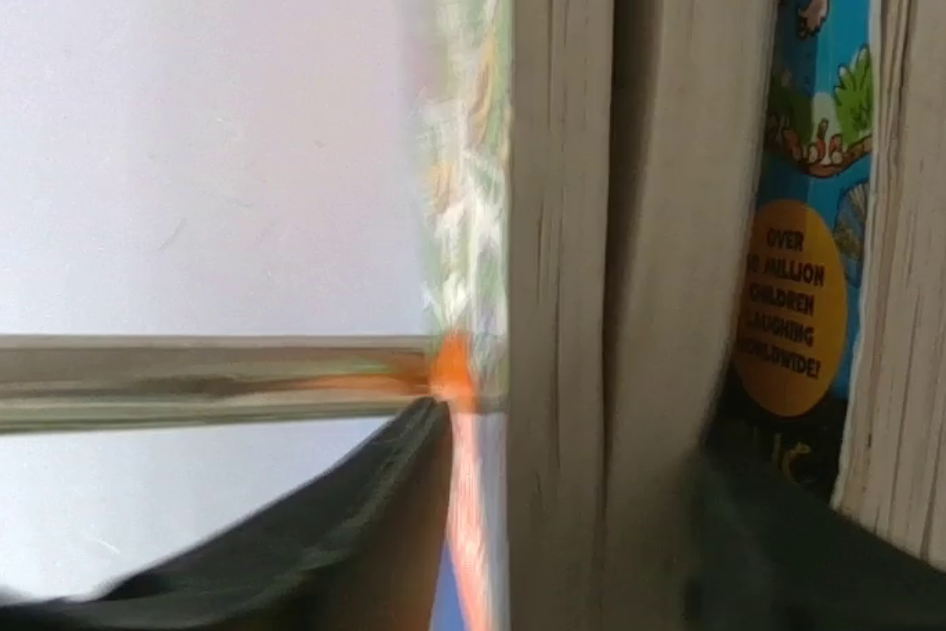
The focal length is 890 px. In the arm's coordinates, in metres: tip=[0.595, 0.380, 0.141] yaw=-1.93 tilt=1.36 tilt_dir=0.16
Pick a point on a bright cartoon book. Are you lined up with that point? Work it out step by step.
Bright cartoon book: at (789, 378)
Spot straight below the gripper: (807, 417)
Error right in the picture ~ 0.021 m (as if seen from straight overhead; perspective puts the point's pixel left of the landing spot)
Error up in the picture ~ 0.006 m
Picture right, in the arm's axes = (cos(yaw), sin(yaw)) = (cos(-1.93), sin(-1.93)) = (-0.352, -0.936)
Picture up, in the arm's axes = (-sin(yaw), cos(yaw)) = (0.936, -0.352)
Move = error right * picture right + error up * picture up = 0.021 * (-0.352, -0.936) + 0.006 * (0.936, -0.352) = (-0.002, -0.022) m
Target = tip + move = (0.595, 0.380) + (-0.002, -0.022) = (0.593, 0.358) m
Distance to move = sqrt((-0.002)**2 + (-0.022)**2) = 0.022 m
Lined up (within 0.02 m)? 0.022 >= 0.02, so no
